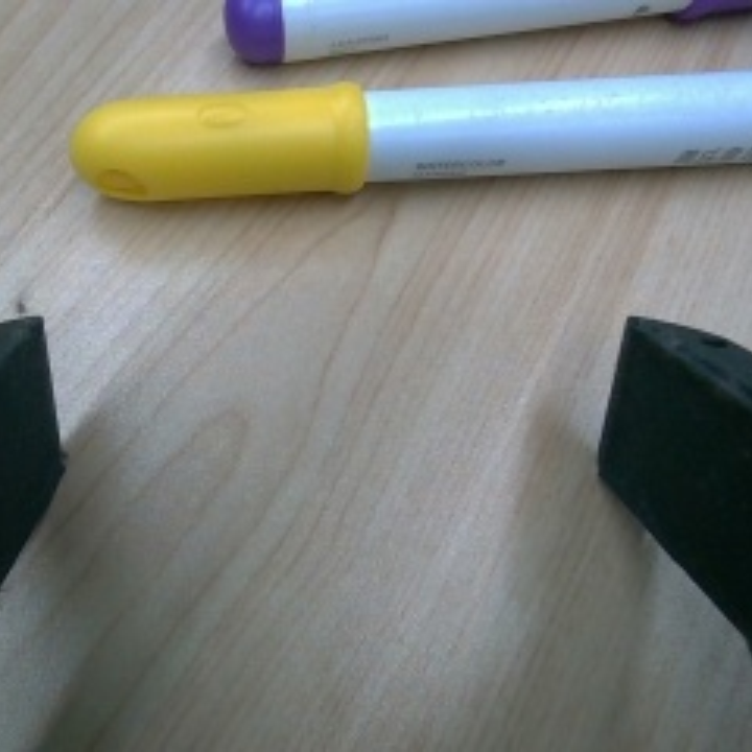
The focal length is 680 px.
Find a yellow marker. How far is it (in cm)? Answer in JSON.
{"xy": [330, 139], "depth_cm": 10.5}
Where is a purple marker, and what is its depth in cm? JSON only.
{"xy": [280, 29], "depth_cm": 12.1}
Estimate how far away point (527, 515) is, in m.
0.096
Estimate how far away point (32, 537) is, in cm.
9.4
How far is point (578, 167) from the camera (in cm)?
11.4
